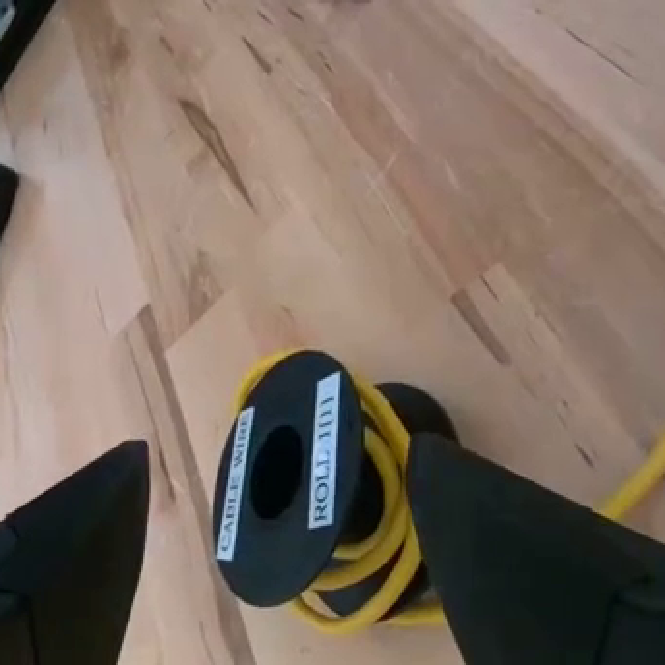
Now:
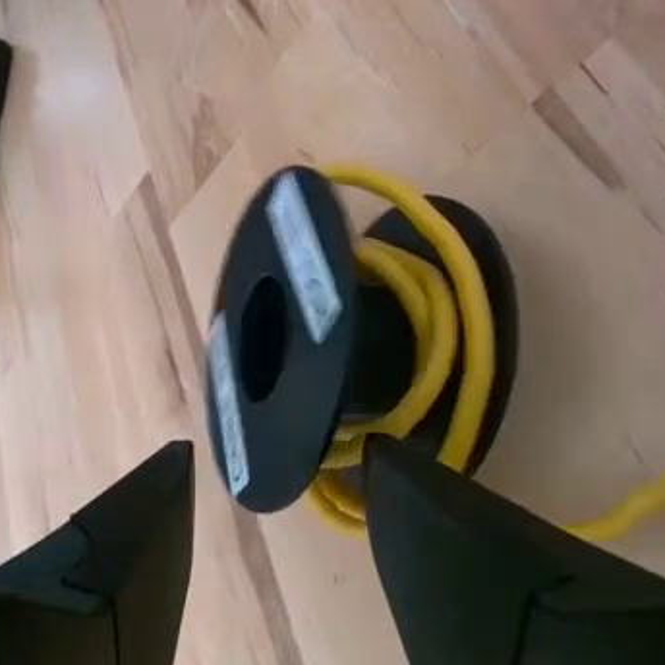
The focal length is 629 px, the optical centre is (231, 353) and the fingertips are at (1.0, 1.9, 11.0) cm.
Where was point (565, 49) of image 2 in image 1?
[471, 263]
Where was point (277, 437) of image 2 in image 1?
[279, 550]
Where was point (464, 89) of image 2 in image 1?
[405, 281]
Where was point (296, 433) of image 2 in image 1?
[300, 548]
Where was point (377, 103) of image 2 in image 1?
[341, 280]
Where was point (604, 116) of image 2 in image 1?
[496, 314]
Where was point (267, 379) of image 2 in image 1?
[277, 505]
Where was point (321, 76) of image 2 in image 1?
[299, 252]
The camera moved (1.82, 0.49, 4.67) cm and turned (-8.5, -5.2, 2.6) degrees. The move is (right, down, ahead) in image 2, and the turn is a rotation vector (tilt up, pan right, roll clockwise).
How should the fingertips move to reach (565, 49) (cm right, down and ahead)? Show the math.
In image 1: (471, 263)
Lens distortion: small
Corrected for the turn = (471, 263) rotated by (8.5, 5.2, -2.6) degrees = (542, 146)
Parallax in y = 146 − 49 = 97 px
Pixels from centre = 146 − 353 = -207 px
Depth = (focal length × move down − pixels from centre × move ahead) ÷ parallax = (629 × 0.49 − (-207) × 4.67) ÷ 97 = (308.21 − (-966.69)) ÷ 97 = 1274.9 ÷ 97 = 13.1 cm
Right of the camera = (x − centre x) × depth ÷ focal length = (565 − 231) × 13.1 ÷ 629 = 7.0 cm
Down from the camera = (y − centre y) × depth ÷ focal length = (49 − 353) × 13.1 ÷ 629 = -6.3 cm
Offset = (right, down, depth) − fingertips = (7.0, -6.3, 13.1) − (1.0, 1.9, 11.0) = (6.0, -8.2, 2.1) cm
Would the fingertips close on that exact spot? no
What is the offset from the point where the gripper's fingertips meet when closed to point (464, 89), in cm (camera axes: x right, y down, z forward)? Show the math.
In image 1: (405, 281)
Lens distortion: small
Corrected for the turn = (405, 281) rotated by (8.5, 5.2, -2.6) degrees = (469, 171)
Parallax in y = 171 − 89 = 82 px
Pixels from centre = 171 − 353 = -182 px
Depth = (focal length × move down − pixels from centre × move ahead) ÷ parallax = (629 × 0.49 − (-182) × 4.67) ÷ 82 = (308.21 − (-849.94)) ÷ 82 = 1158.15 ÷ 82 = 14.1 cm
Right of the camera = (x − centre x) × depth ÷ focal length = (464 − 231) × 14.1 ÷ 629 = 5.2 cm
Down from the camera = (y − centre y) × depth ÷ focal length = (89 − 353) × 14.1 ÷ 629 = -5.9 cm
Offset = (right, down, depth) − fingertips = (5.2, -5.9, 14.1) − (1.0, 1.9, 11.0) = (4.2, -7.8, 3.1) cm
Would the fingertips close on that exact spot? no
